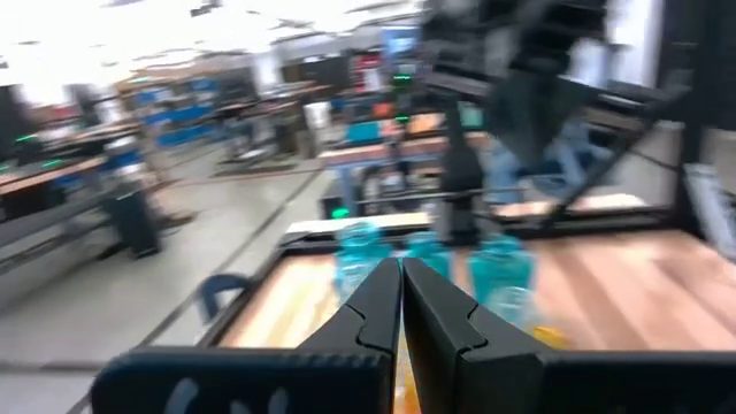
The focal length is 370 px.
Question: Between the spot at pixel (77, 117) and the spot at pixel (150, 165), which is nearer the lens?
Answer: the spot at pixel (77, 117)

Question: Which is the closer of the two, the spot at pixel (40, 312) or the spot at pixel (124, 50)?
Answer: the spot at pixel (40, 312)

Question: Which is closest to the camera between the spot at pixel (240, 117) and the spot at pixel (337, 330)?
Answer: the spot at pixel (337, 330)

